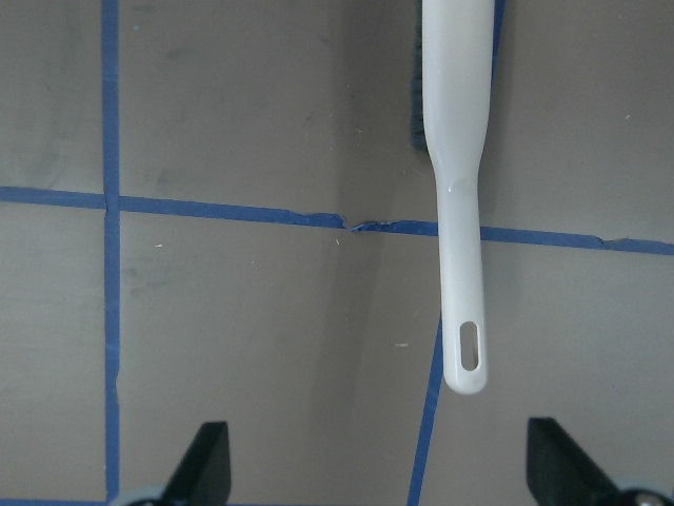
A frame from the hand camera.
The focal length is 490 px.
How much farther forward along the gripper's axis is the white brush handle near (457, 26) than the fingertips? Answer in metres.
Roughly 0.116m ahead of the tips.
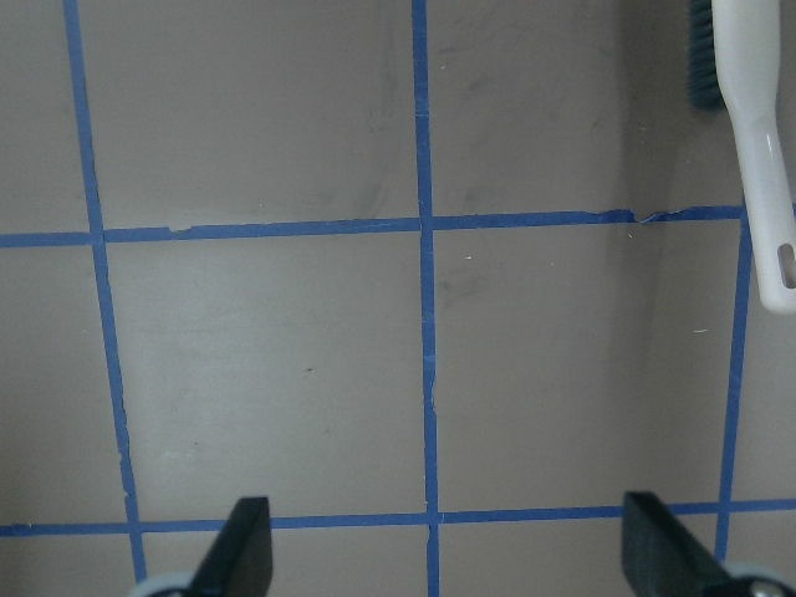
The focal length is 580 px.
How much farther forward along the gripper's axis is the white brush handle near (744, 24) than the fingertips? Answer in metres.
Roughly 0.208m ahead of the tips.
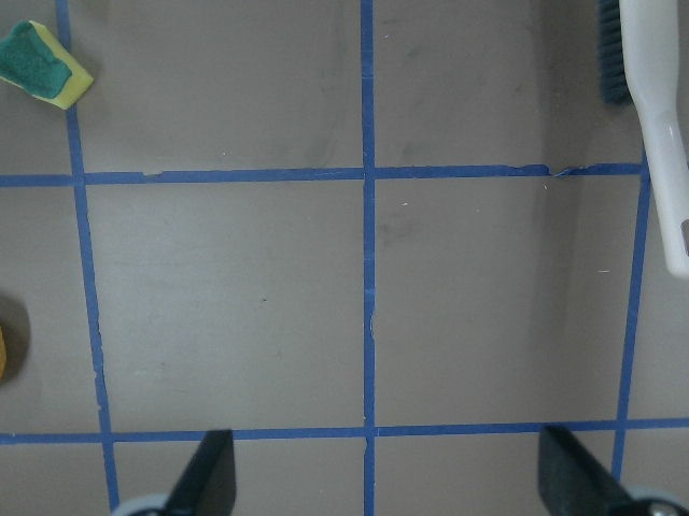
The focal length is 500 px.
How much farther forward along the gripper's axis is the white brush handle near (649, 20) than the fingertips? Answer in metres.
Roughly 0.211m ahead of the tips.
